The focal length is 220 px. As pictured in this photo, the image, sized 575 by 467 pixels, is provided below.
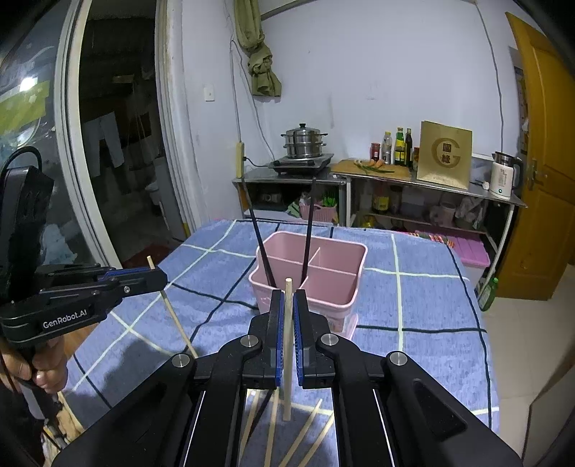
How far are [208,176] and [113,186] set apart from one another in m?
2.50

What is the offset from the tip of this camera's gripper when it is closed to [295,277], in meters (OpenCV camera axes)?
(0.013, 0.015, 0.185)

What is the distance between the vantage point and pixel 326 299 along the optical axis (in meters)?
0.30

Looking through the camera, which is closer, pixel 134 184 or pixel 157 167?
pixel 157 167

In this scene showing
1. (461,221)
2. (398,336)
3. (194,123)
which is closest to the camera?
(398,336)

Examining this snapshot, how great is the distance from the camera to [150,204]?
2.94 m

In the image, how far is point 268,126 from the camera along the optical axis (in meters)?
1.61

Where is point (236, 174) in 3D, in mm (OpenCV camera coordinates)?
(-330, -447, 1412)

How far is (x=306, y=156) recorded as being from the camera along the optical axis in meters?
1.29

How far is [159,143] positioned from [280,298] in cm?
303.9

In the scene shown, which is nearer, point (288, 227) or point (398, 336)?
point (398, 336)

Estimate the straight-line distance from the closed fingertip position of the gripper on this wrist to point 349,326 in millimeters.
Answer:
196

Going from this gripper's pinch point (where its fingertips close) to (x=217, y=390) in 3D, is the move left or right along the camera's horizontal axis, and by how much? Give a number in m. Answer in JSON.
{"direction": "left", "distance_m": 0.022}

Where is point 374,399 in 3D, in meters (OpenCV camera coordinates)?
(0.026, 0.046, 0.048)

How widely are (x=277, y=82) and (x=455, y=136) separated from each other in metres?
1.29

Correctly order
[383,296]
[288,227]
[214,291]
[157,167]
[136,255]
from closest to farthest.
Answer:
[383,296] → [214,291] → [288,227] → [157,167] → [136,255]

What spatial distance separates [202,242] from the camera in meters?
0.63

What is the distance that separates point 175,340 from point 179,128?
1.13 meters

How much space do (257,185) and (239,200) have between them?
0.547 feet

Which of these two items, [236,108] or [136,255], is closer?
[236,108]

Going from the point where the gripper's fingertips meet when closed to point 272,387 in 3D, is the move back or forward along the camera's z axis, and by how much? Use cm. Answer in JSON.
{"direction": "back", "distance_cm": 6.4}

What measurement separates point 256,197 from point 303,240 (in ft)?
4.23

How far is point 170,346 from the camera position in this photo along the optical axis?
12.47 inches

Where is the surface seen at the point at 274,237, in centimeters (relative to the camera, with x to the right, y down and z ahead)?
(-1.9, -0.5, 34.5)

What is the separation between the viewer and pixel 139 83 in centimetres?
181.8

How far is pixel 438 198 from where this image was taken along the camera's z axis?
1229 millimetres

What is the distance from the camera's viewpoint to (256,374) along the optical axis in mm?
65
